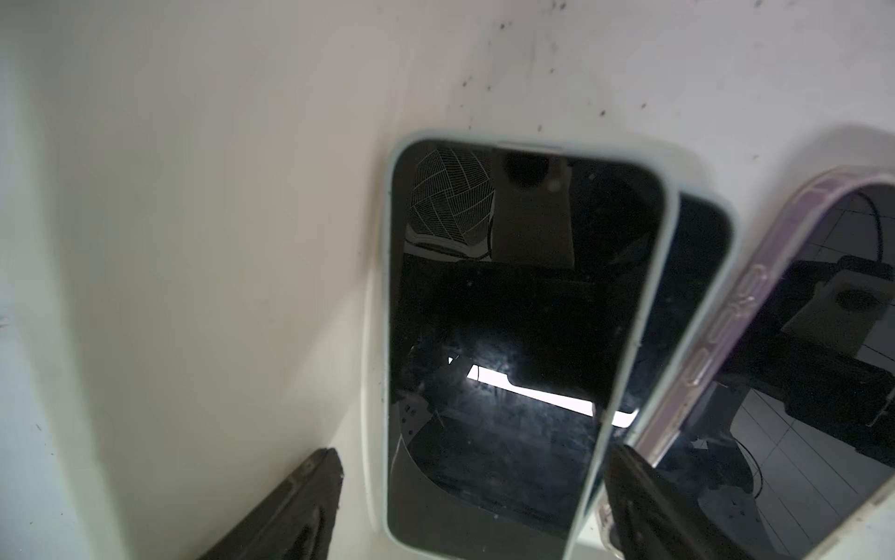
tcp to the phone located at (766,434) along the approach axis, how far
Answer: 1.1 centimetres.
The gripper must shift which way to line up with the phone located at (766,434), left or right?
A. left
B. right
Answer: B
